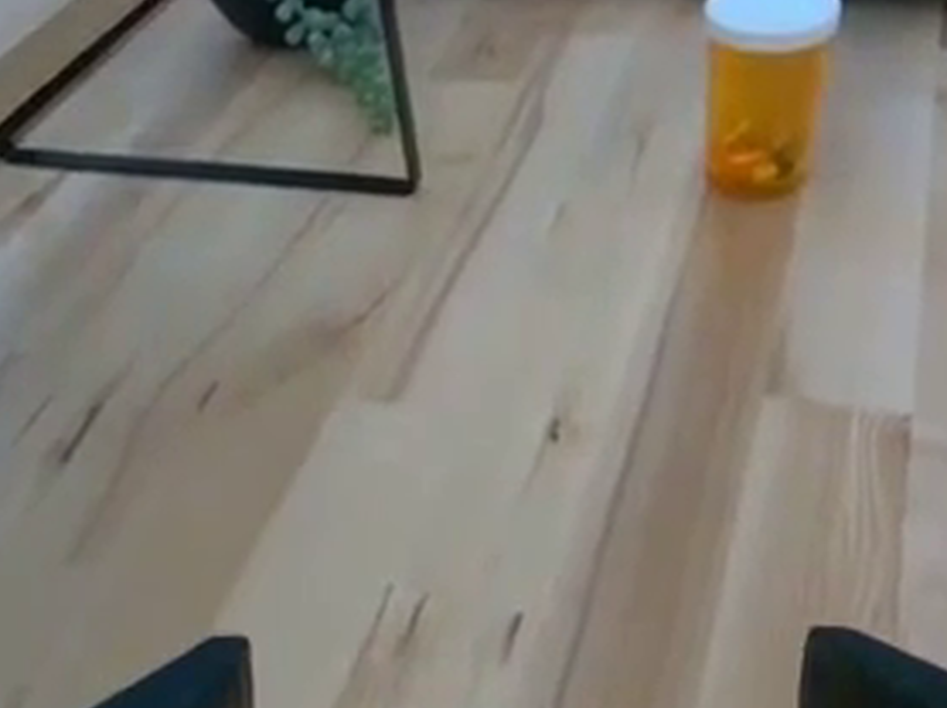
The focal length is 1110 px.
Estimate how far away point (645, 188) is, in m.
0.429
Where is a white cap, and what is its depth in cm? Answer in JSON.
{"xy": [771, 15], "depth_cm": 37.9}
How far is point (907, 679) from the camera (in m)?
0.092
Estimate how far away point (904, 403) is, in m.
0.334
